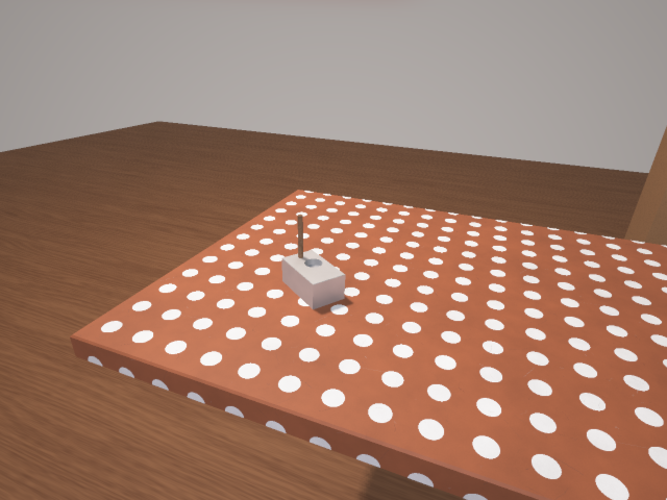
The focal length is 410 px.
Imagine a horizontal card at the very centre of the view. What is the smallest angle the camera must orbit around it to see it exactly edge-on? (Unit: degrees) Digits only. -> 26
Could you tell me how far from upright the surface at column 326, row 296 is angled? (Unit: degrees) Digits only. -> 0
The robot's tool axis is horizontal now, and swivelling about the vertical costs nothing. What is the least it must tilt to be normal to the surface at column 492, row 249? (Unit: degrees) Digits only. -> 90
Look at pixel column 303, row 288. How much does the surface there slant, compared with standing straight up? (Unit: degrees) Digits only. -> 0
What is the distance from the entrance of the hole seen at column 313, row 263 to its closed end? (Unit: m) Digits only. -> 0.008
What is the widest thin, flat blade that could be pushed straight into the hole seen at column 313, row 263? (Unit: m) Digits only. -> 0.022
